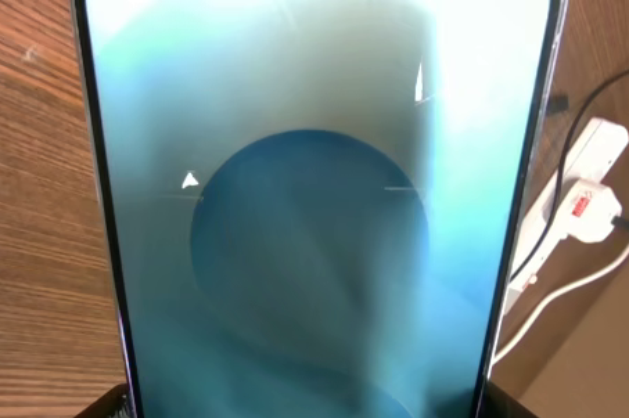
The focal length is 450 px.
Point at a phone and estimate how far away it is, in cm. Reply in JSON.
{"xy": [313, 125], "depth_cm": 7.1}
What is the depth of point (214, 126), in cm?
7.1
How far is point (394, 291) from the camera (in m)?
0.081
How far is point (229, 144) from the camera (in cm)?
7.2
